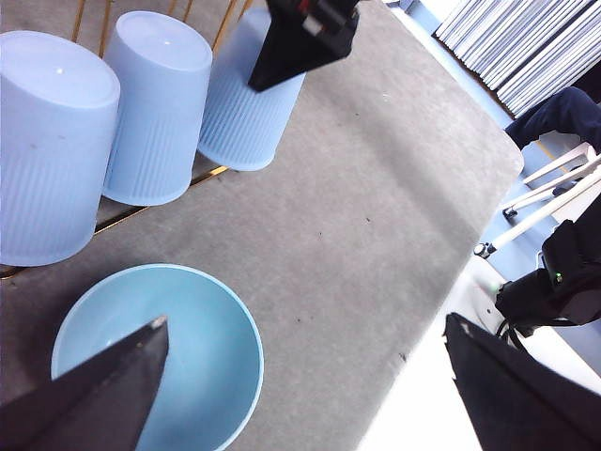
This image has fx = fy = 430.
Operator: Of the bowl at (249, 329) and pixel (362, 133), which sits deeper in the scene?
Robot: Pixel (362, 133) is farther.
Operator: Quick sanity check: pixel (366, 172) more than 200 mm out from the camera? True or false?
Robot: true
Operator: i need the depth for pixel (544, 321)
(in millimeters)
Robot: Estimated at 482 mm.
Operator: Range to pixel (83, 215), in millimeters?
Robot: It's about 254 mm away.
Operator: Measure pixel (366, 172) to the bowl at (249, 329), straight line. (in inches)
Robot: Looks like 12.7 in.
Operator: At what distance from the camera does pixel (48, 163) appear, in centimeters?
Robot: 21.3 cm, roughly.
